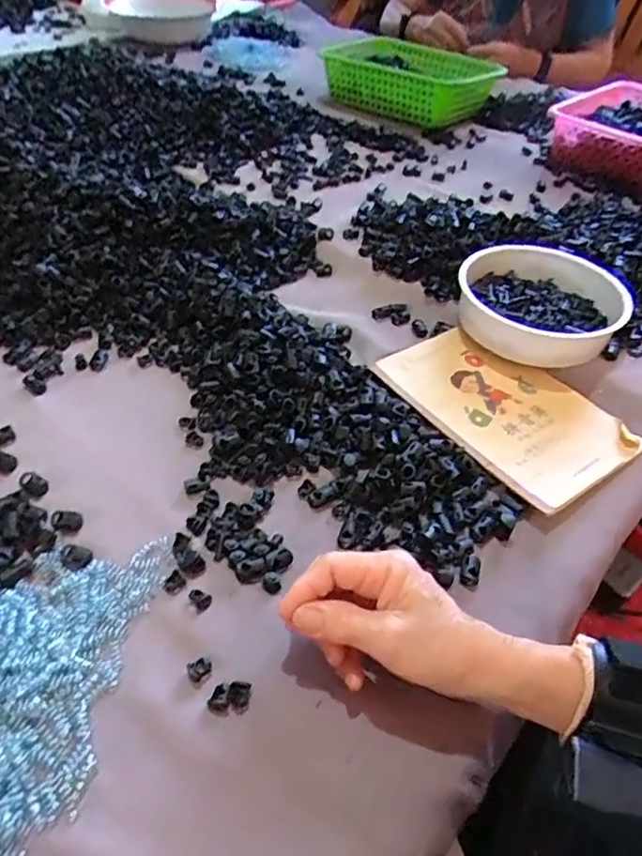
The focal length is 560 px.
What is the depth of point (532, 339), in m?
0.56
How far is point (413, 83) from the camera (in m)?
0.98
